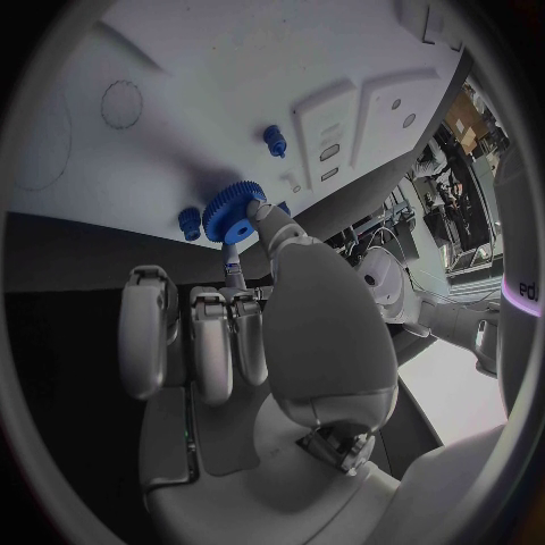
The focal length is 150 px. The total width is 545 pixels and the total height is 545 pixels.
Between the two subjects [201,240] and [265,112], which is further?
[201,240]

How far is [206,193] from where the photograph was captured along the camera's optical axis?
125mm

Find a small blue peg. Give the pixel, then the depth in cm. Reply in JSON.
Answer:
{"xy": [190, 221], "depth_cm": 12.8}

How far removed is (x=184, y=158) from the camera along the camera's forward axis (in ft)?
0.28

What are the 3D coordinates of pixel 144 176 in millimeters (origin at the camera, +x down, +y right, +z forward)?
(-53, -86, 76)

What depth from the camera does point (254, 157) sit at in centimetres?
11.5

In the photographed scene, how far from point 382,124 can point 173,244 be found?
0.27m

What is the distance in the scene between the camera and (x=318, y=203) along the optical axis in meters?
0.26

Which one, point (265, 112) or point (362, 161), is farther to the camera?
point (362, 161)

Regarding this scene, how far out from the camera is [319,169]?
15.1cm

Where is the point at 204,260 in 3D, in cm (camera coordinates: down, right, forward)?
(-1.7, -11.5, 26.1)

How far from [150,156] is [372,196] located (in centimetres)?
47.6

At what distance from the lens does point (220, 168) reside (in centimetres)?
10.9

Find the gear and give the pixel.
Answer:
(235, 209)

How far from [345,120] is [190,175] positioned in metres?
0.14

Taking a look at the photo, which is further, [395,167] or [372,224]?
[372,224]

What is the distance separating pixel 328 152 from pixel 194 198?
0.13m

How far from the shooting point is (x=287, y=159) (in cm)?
13.2

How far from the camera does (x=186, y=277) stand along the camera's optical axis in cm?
28.6
